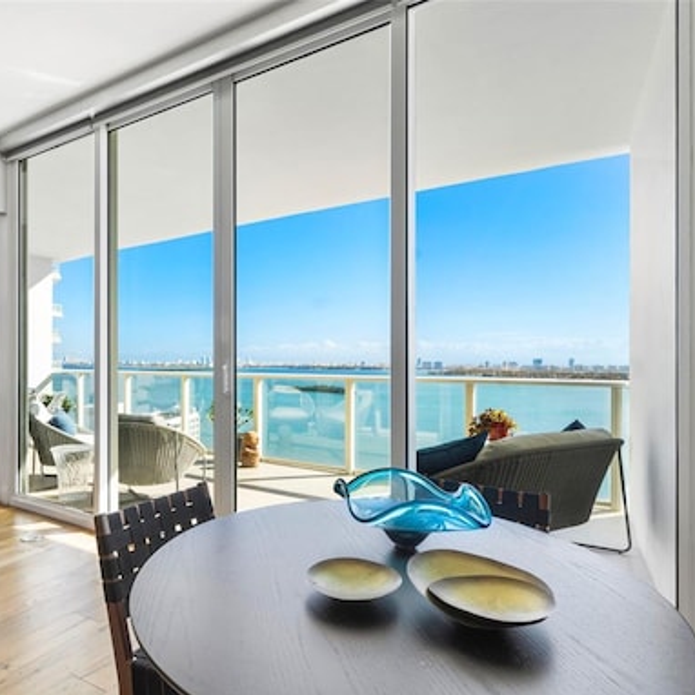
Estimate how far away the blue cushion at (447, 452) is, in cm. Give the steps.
Edges: (415, 463), (485, 444)
Actual size: about 35.0 cm
Size in the image = sqrt((485 - 415)^2 + (463 - 444)^2) = 73 px
Focal length: about 520 px
Distance = focal length * actual size / size in the image = 520 * 35.0 / 73 = 249.3 cm
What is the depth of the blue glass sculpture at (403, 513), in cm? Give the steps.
Edges: (333, 486), (491, 524)
Actual size: about 36.0 cm
Size in the image = sqrt((491 - 333)^2 + (524 - 486)^2) = 163 px
Distance = focal length * actual size / size in the image = 520 * 36.0 / 163 = 114.8 cm
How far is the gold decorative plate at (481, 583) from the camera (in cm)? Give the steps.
Edges: (406, 569), (551, 613)
Actual size: about 26.2 cm
Size in the image = sqrt((551 - 406)^2 + (613 - 569)^2) = 152 px
Distance = focal length * actual size / size in the image = 520 * 26.2 / 152 = 89.6 cm
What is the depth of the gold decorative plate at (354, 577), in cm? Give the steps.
Edges: (308, 579), (402, 579)
Actual size: about 17.6 cm
Size in the image = 402 - 308 = 94 px
Distance = focal length * actual size / size in the image = 520 * 17.6 / 94 = 97.4 cm
